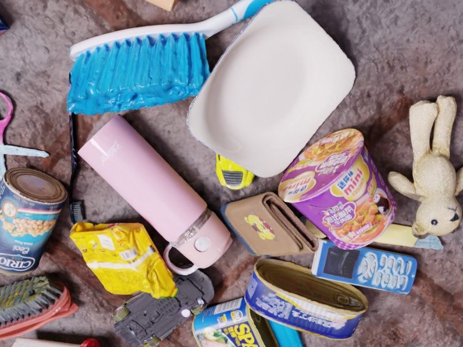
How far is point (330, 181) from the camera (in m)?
0.585
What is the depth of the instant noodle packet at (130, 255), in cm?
68.9
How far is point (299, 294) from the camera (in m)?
0.682
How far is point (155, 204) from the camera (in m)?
0.636
